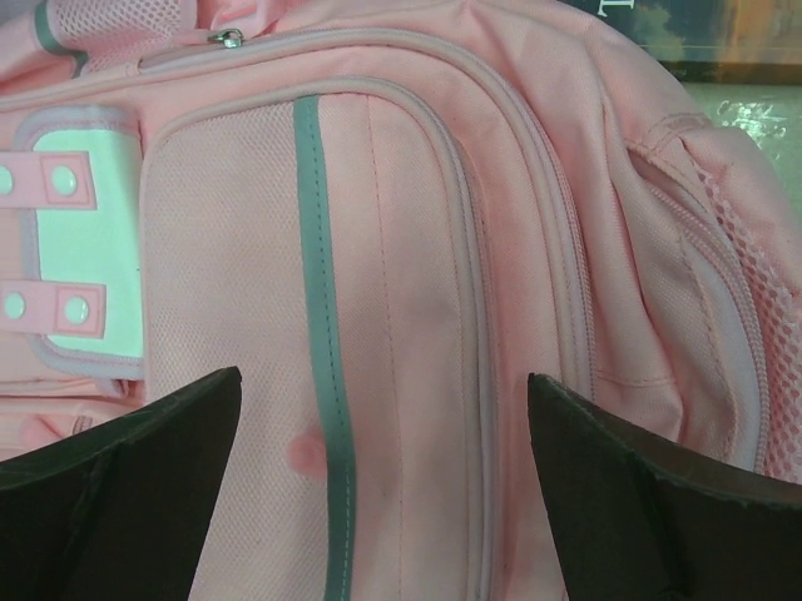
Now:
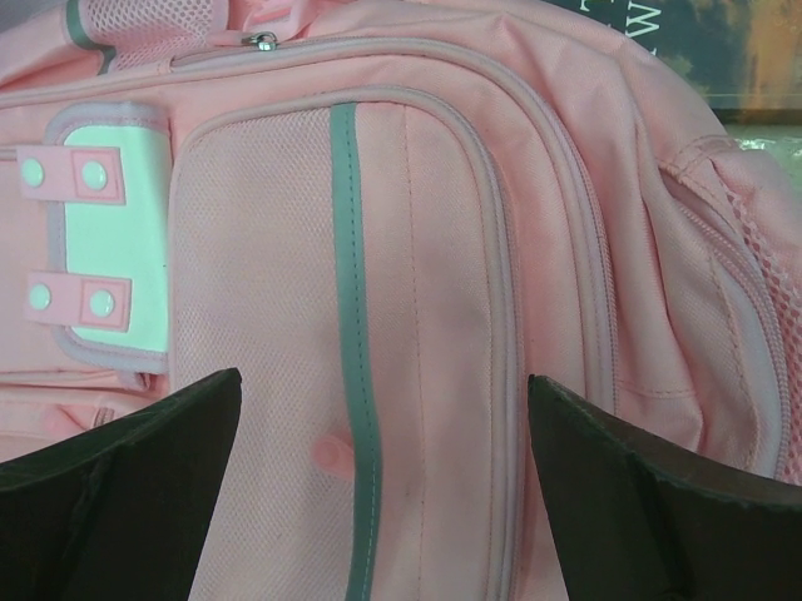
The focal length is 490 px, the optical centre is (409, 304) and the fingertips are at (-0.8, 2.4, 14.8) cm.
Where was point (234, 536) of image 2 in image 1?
[214, 543]
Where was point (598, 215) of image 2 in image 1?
[569, 200]
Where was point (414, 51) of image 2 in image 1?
[378, 41]
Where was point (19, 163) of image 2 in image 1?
out of view
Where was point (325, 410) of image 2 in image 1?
[301, 410]
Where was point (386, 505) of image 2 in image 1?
[362, 506]
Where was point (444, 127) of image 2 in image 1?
[408, 116]
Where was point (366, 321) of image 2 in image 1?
[336, 317]
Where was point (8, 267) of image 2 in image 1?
out of view
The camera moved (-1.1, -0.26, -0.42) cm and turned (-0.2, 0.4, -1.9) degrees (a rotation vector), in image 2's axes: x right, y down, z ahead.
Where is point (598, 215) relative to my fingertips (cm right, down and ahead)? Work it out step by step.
In image 1: (569, 200)
Lens distortion: small
Corrected for the turn = (569, 200) rotated by (0.2, -0.4, 1.9) degrees = (569, 204)
Shift in x = 569 - 598 = -29 px
Pixels from centre = 569 - 409 = 160 px
Depth = (focal length * move right - pixels from centre * move ahead) / shift = (490 * (-1.1) - 160 * (-0.42)) / (-29) = (-539 - (-67.2)) / (-29) = -471.8 / (-29) = 16.3 cm
Right of the camera = (x - centre x) * depth / focal length = (598 - 409) * 16.3 / 490 = 6.3 cm
Down from the camera = (y - centre y) * depth / focal length = (215 - 304) * 16.3 / 490 = -3.0 cm
From the fingertips = (right, down, depth) - fingertips = (6.3, -3.0, 16.3) - (-0.8, 2.4, 14.8) = (7.1, -5.4, 1.5) cm
If I closed now, would that point be between the fingertips? no
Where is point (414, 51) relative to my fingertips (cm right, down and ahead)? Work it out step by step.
In image 1: (378, 41)
Lens distortion: small
Corrected for the turn = (378, 41) rotated by (0.2, -0.4, 1.9) degrees = (383, 38)
Shift in x = 383 - 414 = -31 px
Pixels from centre = 383 - 409 = -26 px
Depth = (focal length * move right - pixels from centre * move ahead) / shift = (490 * (-1.1) - (-26) * (-0.42)) / (-31) = (-539 - 10.92) / (-31) = -549.92 / (-31) = 17.7 cm
Right of the camera = (x - centre x) * depth / focal length = (414 - 409) * 17.7 / 490 = 0.2 cm
Down from the camera = (y - centre y) * depth / focal length = (51 - 304) * 17.7 / 490 = -9.1 cm
From the fingertips = (right, down, depth) - fingertips = (0.2, -9.1, 17.7) - (-0.8, 2.4, 14.8) = (1.0, -11.5, 2.9) cm
If I closed now, would that point be between the fingertips? no
